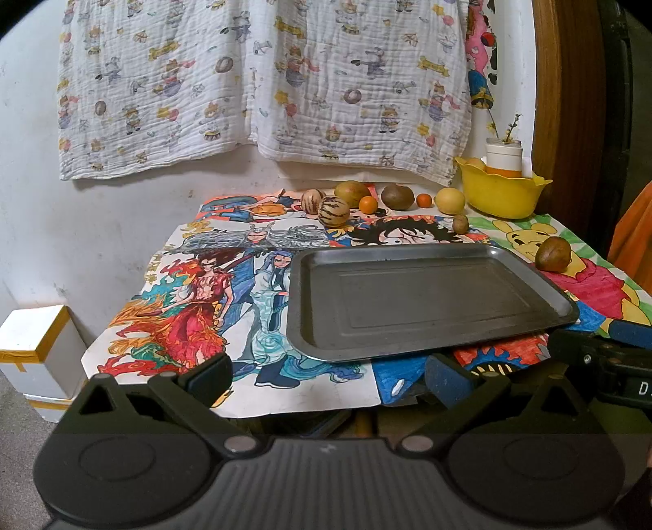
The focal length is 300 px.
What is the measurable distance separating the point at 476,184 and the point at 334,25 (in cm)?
43.4

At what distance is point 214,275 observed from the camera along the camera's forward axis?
0.348m

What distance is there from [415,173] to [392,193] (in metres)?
0.111

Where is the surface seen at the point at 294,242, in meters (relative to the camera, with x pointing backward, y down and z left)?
(-0.438, -0.059, 0.052)

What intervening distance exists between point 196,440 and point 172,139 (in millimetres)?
654

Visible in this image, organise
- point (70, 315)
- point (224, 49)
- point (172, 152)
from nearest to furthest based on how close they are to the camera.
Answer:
point (224, 49)
point (172, 152)
point (70, 315)

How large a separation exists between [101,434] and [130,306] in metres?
0.298

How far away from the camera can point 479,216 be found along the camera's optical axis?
1.853 ft

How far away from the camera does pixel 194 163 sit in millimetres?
574

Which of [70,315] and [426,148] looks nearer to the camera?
[426,148]

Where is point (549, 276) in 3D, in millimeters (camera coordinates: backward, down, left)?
(-354, -9, -321)

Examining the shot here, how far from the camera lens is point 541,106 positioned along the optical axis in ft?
1.580

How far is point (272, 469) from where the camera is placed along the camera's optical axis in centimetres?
5.0

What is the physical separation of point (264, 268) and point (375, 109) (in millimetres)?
419

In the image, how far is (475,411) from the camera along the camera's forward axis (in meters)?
0.069

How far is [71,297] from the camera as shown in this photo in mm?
688

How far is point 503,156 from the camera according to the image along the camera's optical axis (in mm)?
492

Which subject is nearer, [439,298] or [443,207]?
[439,298]

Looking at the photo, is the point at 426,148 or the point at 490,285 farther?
the point at 426,148

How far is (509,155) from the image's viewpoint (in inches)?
19.12

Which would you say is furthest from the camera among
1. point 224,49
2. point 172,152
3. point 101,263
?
point 101,263

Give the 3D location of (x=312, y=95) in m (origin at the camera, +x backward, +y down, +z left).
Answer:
(-0.506, -0.365, 0.032)

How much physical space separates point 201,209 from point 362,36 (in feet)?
1.618
